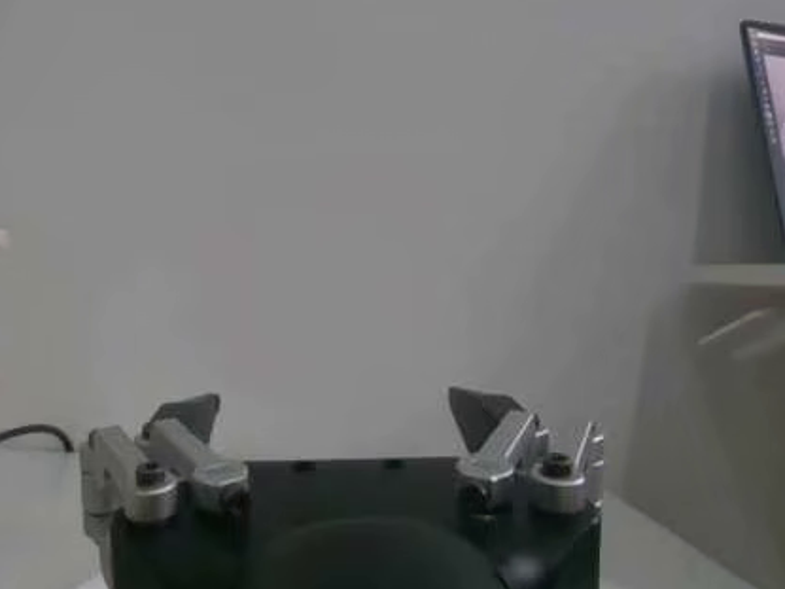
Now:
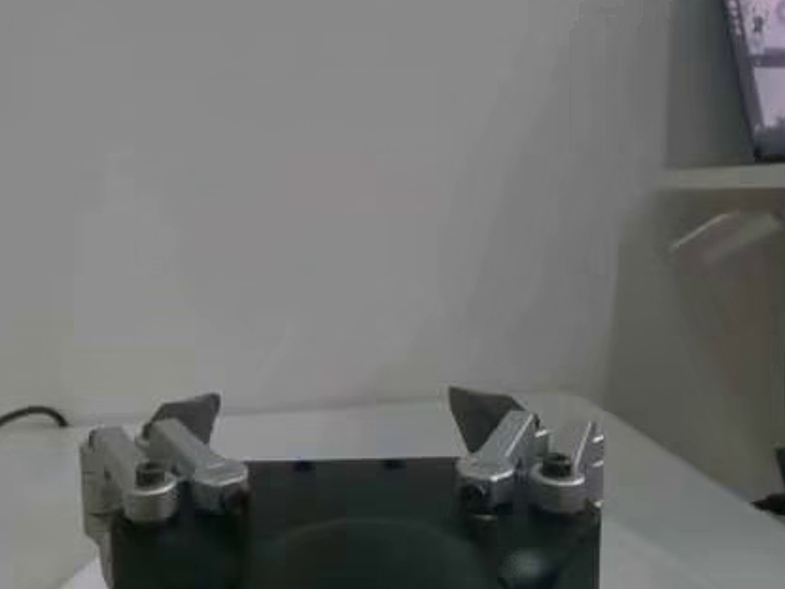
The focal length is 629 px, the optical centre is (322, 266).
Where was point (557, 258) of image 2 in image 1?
[583, 341]
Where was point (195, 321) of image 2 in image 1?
[218, 359]
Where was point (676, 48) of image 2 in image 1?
[711, 151]
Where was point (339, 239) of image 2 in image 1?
[370, 295]
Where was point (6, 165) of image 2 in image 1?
[58, 183]
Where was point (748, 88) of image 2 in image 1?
[783, 193]
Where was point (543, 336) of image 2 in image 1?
[564, 419]
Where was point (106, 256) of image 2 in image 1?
[140, 283]
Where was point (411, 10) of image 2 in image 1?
[462, 86]
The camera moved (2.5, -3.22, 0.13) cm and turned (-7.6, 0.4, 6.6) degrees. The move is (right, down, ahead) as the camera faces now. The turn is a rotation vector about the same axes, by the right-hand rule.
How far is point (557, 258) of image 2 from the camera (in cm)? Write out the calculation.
Match in image 1: (583, 341)
Lens distortion: small
With the camera's turn undone = (583, 341) rotated by (7.6, -0.4, -6.6) degrees = (579, 227)
Parallax in y = 227 - 258 = -31 px
Pixels from centre = 227 - 266 = -39 px
Depth = (focal length * move down - pixels from centre * move ahead) / parallax = (629 * (-3.22) - (-39) * 0.13) / (-31) = (-2025.38 - (-5.07)) / (-31) = -2020.31 / (-31) = 65.2 cm
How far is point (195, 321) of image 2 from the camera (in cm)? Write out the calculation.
Match in image 1: (218, 359)
Lens distortion: small
With the camera's turn undone = (218, 359) rotated by (7.6, -0.4, -6.6) degrees = (221, 287)
Parallax in y = 287 - 321 = -34 px
Pixels from centre = 287 - 266 = 21 px
Depth = (focal length * move down - pixels from centre * move ahead) / parallax = (629 * (-3.22) - 21 * 0.13) / (-34) = (-2025.38 - 2.73) / (-34) = -2028.11 / (-34) = 59.7 cm
